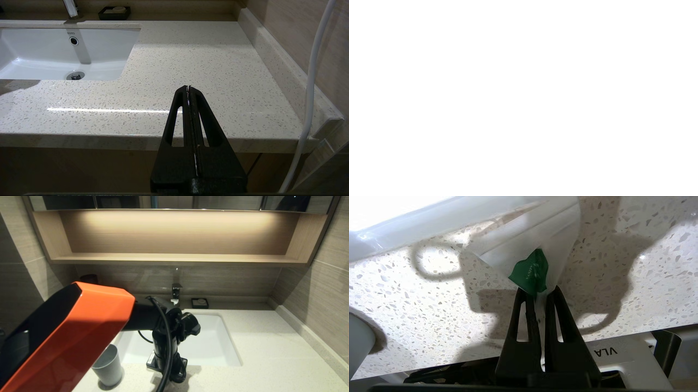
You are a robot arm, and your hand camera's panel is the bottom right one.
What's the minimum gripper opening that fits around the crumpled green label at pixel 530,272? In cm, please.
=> 2.3 centimetres.
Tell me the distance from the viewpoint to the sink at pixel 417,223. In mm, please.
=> 99 millimetres.
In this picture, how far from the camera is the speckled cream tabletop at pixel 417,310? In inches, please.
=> 5.6 inches.
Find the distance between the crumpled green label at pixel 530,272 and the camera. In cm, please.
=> 10.9 centimetres.
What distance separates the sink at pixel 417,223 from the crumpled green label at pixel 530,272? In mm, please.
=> 70 millimetres.
